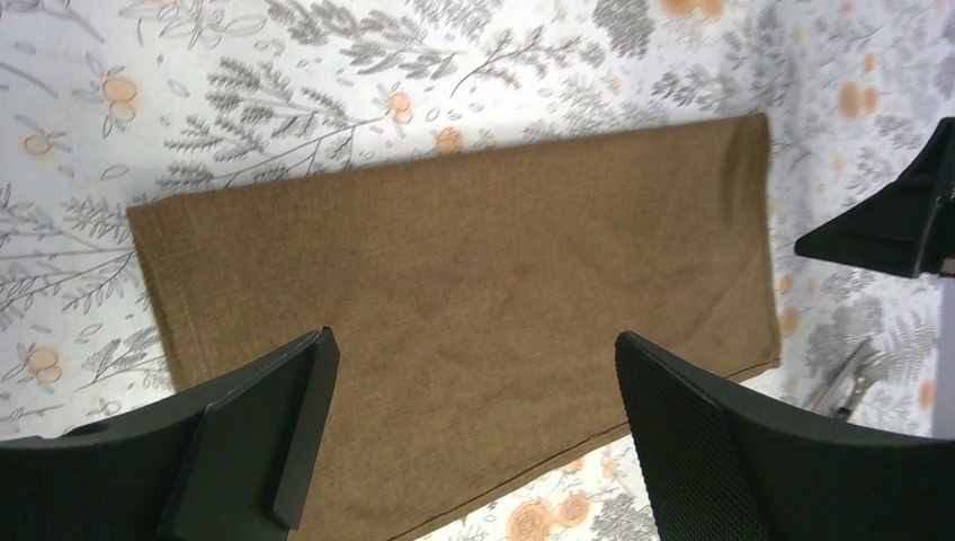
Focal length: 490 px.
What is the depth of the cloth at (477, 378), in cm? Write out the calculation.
True size ≈ 23.3 cm
Edges: (446, 158), (495, 497)
Size in the image = √((495 - 446)² + (497 - 158)²) = 343 px
Depth = focal length × true size / size in the image = 490 × 23.3 / 343 = 33.3 cm
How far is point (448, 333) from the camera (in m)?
0.313
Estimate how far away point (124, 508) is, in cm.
6.2
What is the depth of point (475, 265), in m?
0.318
